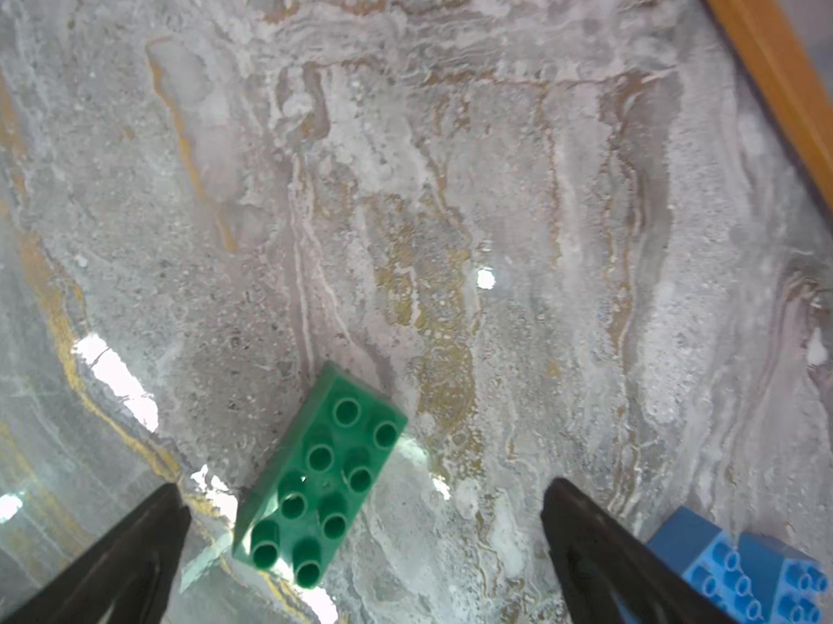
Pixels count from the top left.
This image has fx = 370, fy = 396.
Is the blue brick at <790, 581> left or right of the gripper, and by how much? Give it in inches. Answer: Close to 9 in right.
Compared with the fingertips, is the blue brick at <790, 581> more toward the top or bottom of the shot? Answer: The blue brick at <790, 581> is nearer the bottom of the shot than the fingertips.
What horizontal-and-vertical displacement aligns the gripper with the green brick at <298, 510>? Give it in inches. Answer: Move 1 in left and 1 in down to align with the green brick at <298, 510>.
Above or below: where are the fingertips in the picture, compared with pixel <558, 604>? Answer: The fingertips appear above pixel <558, 604> in the picture.
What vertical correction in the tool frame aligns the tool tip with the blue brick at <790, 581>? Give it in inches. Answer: About 5 in down.
